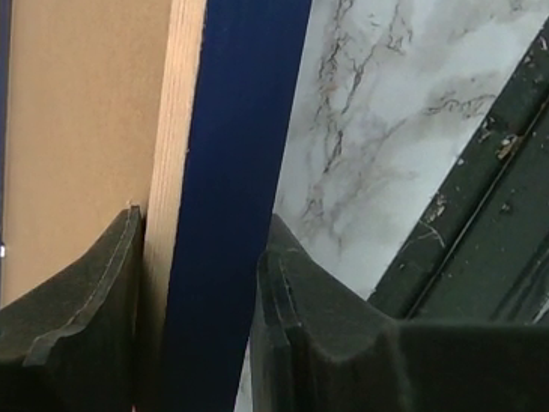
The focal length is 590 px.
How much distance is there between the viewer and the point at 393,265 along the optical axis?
1.305 feet

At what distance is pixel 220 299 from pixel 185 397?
0.022m

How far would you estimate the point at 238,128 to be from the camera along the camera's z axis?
0.327 feet

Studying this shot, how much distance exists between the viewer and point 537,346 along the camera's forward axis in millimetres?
36

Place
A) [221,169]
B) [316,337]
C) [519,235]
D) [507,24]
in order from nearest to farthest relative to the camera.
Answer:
1. [316,337]
2. [221,169]
3. [507,24]
4. [519,235]

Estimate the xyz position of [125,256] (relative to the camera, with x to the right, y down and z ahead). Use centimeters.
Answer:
(-2.8, 0.9, 10.9)

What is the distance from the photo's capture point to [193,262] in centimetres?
10.7

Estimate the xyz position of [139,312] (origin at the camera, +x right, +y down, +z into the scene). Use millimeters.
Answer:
(-26, 20, 111)

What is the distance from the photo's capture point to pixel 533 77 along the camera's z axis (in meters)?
0.357

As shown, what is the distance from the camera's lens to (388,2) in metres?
0.363

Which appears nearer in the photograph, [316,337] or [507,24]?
[316,337]

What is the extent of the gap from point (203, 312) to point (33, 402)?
6.3cm

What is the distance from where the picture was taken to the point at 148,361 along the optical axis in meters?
0.117

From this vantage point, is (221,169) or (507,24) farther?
(507,24)

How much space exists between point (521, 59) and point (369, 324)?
1.059 ft

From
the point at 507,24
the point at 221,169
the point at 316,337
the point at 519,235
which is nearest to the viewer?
the point at 316,337

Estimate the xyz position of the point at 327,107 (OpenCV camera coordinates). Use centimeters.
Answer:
(3.4, -6.5, 38.5)

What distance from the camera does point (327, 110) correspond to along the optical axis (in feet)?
1.263

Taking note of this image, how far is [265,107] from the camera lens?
0.100 metres

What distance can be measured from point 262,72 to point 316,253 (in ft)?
1.034

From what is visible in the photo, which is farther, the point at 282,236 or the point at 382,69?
the point at 382,69

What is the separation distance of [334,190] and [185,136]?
0.995 ft

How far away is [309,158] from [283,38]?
0.299 metres
